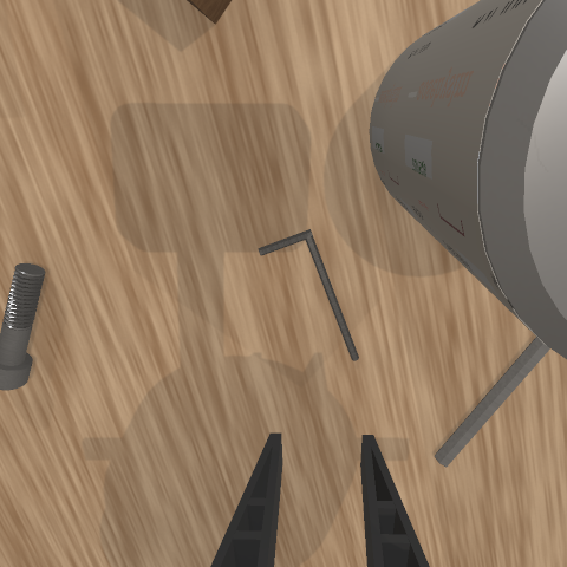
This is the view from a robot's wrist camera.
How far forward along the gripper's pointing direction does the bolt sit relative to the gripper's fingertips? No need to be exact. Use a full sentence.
The approach-axis offset between the TCP and the bolt is 6 cm.
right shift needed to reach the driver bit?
yes
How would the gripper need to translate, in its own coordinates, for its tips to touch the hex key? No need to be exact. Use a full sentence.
The three-part move needed to put the fingertips on the hex key is 0 cm right, 1 cm up and 7 cm forward.
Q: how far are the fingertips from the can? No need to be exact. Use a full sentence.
The Euclidean distance from the gripper fingertips to the can is 9 cm.
